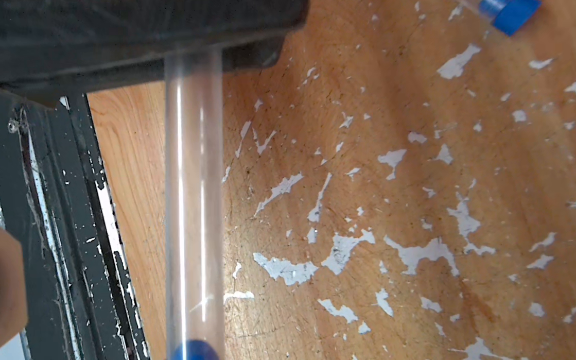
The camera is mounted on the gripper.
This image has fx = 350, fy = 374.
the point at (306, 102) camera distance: 8.7 inches
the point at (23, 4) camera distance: 2.1 inches
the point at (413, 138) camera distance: 8.4 inches
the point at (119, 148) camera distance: 9.4 inches
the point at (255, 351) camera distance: 8.7 inches
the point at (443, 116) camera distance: 8.3 inches
